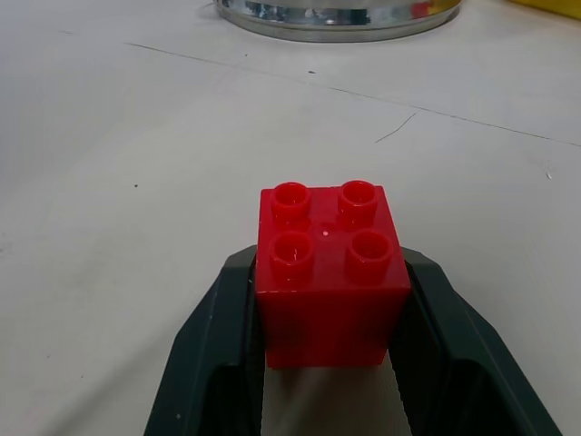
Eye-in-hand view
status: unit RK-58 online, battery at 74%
Less than 16 centimeters from the camera: is that where the red cube located at 329,276 is? Answer yes or no.

Yes.

Which one is closer to the lens, point 359,166 or point 230,302, in this image?

Point 230,302.

how far away is point 369,337 from the camera in this shot

8.0 centimeters.

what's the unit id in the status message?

the unit id is RK-58.

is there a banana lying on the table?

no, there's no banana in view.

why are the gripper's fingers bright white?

they aren't white, the gripper's fingers are dark, close to black.

What's the z-distance of point 321,360 from the camera?

8.5 centimeters.

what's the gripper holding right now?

a red toy block with studs on top

